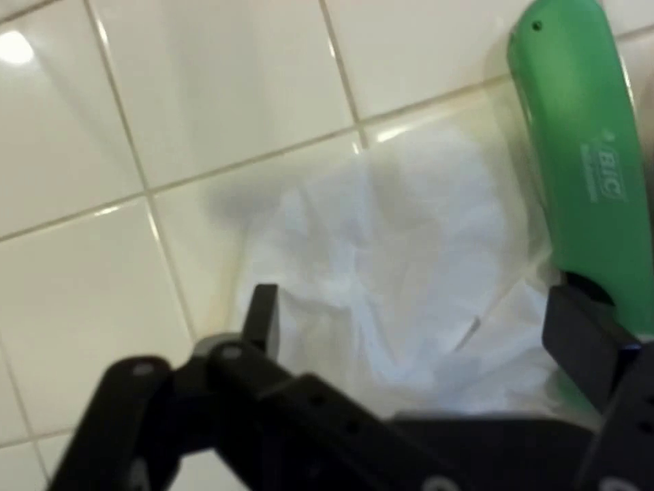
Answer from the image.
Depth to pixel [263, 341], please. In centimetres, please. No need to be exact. 12 cm.
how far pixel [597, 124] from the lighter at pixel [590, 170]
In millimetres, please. 17 mm.
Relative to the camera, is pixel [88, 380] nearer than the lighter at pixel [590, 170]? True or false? False.
